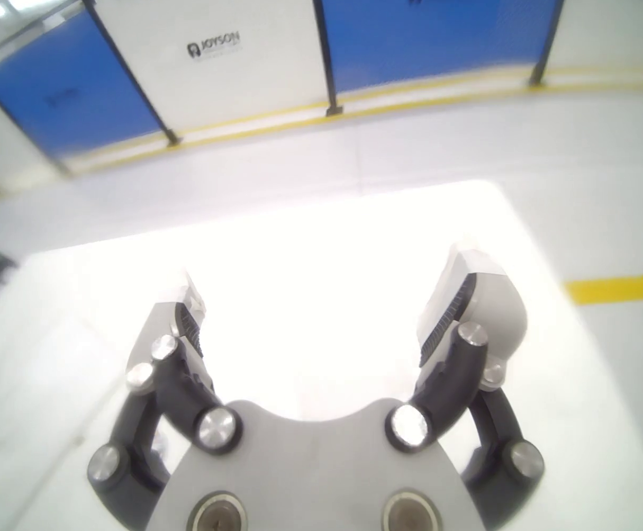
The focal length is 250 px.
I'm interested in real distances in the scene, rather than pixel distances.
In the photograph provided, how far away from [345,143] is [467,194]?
4.830ft

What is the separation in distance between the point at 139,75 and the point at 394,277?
252.8 centimetres

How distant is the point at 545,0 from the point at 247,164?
7.012ft

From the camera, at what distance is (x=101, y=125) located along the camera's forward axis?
210.6 cm

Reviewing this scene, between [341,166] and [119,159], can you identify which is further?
[119,159]

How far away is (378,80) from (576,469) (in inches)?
85.63

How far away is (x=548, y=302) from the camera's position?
27.1 centimetres

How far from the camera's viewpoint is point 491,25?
142.4cm

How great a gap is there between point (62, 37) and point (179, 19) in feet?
3.011

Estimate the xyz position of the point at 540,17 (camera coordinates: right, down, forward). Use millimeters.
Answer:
(1363, -1532, 1348)

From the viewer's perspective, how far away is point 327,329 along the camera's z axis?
310 millimetres

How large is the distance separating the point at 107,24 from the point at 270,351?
8.298 ft

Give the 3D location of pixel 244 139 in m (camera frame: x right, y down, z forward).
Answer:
(-0.628, -1.005, 1.987)

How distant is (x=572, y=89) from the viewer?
156.0 cm

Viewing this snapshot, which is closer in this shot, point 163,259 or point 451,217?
point 451,217

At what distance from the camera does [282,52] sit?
1.644 meters

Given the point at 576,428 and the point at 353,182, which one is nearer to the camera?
the point at 576,428

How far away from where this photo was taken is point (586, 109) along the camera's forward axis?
1.422 meters

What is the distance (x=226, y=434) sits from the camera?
5.3cm

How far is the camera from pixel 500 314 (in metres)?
0.078

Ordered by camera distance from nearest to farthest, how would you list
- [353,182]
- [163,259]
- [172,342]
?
[172,342] → [163,259] → [353,182]

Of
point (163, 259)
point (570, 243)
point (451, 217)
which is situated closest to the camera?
point (451, 217)

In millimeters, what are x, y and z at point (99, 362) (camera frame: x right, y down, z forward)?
(-313, 137, 346)
